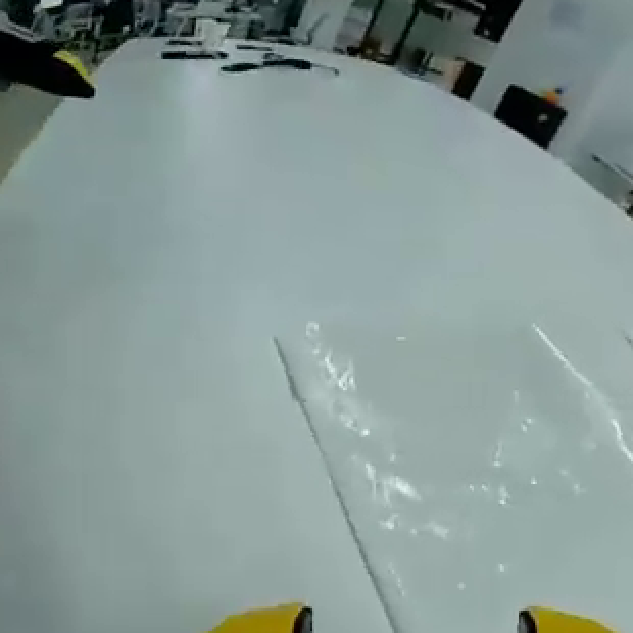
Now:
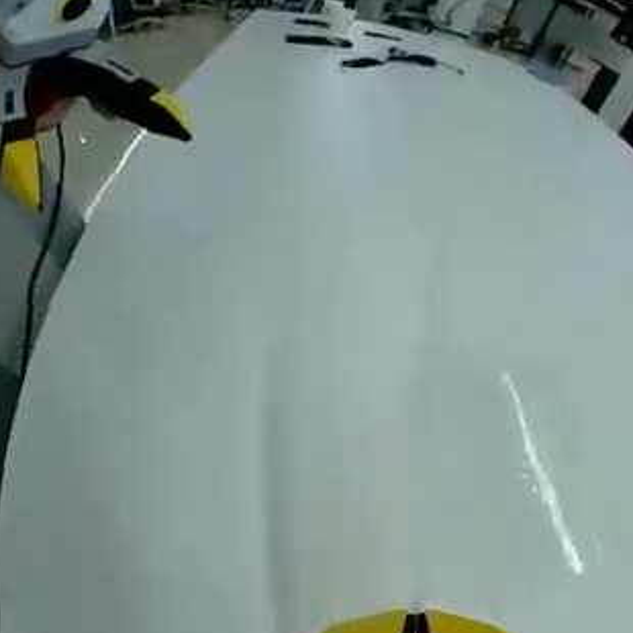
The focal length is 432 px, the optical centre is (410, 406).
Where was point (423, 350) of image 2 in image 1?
[363, 304]
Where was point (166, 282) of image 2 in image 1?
[61, 272]
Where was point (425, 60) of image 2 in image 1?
[300, 63]
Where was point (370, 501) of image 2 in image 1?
[348, 472]
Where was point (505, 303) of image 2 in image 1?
[433, 256]
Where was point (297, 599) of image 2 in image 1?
hidden
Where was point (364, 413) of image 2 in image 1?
[314, 374]
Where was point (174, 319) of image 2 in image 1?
[73, 307]
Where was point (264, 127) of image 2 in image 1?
[151, 127]
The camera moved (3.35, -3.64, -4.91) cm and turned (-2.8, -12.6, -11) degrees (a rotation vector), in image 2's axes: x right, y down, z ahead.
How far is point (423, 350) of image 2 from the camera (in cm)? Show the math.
In image 1: (363, 304)
Lens distortion: small
Without the rotation = (363, 304) rotated by (2.8, 12.6, 11) degrees = (481, 283)
Parallax in y = 283 − 350 = -67 px
Pixels from centre = 283 − 406 = -123 px
Depth = (focal length × move down − pixels from centre × move ahead) / parallax = (432 × (-3.64) − (-123) × (-4.91)) / (-67) = (-1572.48 − 603.93) / (-67) = -2176.41 / (-67) = 32.5 cm
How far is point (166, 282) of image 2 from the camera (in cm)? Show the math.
In image 1: (61, 272)
Lens distortion: too large to triangulate
Depth ≈ 27.8 cm
